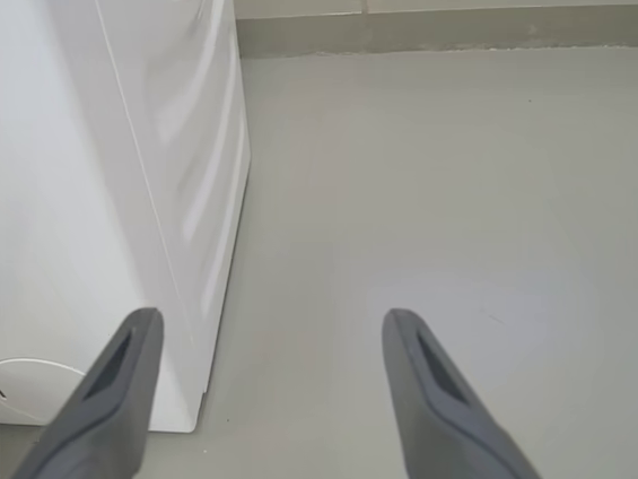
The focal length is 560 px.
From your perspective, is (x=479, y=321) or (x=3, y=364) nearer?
(x=3, y=364)

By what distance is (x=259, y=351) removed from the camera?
1.739 feet

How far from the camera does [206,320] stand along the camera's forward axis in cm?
47.3

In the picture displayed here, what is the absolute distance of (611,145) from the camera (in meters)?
0.764

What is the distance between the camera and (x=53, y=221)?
280 mm

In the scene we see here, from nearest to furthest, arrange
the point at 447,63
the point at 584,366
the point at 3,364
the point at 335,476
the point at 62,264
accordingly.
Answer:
the point at 62,264
the point at 3,364
the point at 335,476
the point at 584,366
the point at 447,63

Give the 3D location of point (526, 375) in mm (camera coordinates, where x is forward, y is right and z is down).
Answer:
(510, 177, 117)

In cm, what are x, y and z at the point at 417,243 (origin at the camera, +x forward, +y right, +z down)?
(63.4, 10.6, 0.4)

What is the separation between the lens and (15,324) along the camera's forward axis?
1.141 feet

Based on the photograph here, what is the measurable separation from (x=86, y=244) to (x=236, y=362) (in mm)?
261

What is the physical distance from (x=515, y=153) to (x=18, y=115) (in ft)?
2.124

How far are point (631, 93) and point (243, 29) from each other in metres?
0.599

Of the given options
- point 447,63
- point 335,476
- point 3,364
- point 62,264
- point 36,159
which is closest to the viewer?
point 36,159

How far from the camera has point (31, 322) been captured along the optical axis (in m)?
0.345

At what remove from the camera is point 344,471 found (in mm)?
446

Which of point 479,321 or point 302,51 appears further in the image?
point 302,51

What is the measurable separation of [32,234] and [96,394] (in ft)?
0.801

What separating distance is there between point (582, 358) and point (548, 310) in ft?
0.188

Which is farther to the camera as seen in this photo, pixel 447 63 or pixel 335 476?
pixel 447 63

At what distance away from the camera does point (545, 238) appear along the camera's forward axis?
25.01 inches

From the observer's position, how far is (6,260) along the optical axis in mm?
303

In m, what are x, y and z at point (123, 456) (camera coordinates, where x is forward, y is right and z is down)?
(0.077, -0.028, 0.031)

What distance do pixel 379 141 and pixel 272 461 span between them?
471mm
